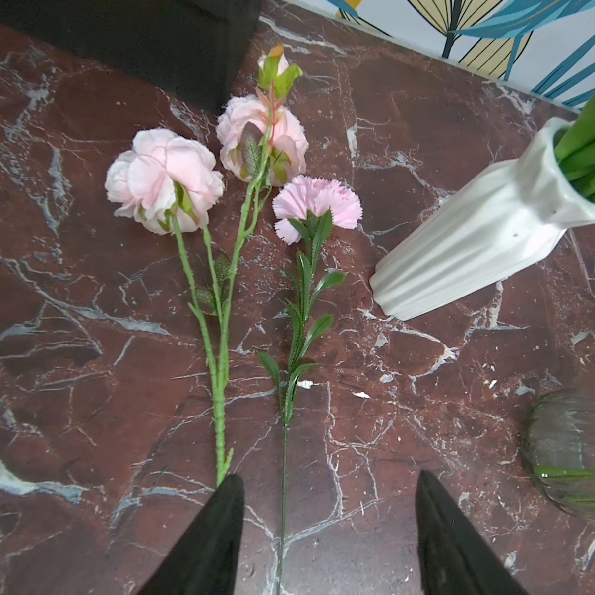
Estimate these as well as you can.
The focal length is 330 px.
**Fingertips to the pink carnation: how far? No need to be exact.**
~21 centimetres

